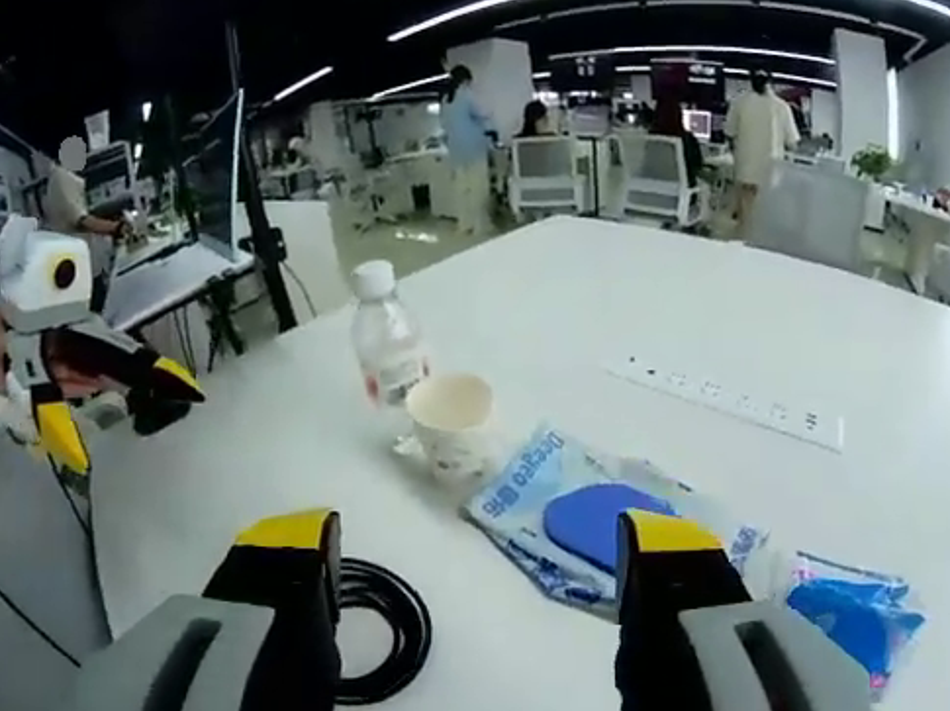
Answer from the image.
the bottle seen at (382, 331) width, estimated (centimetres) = 5.2
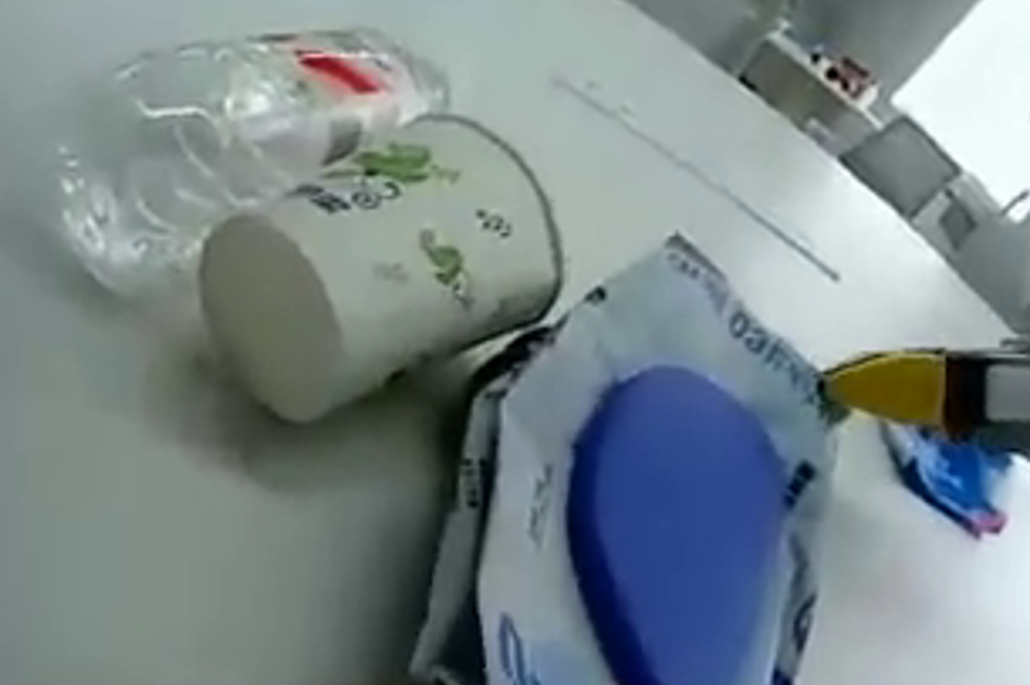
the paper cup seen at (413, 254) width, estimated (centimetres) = 5.3
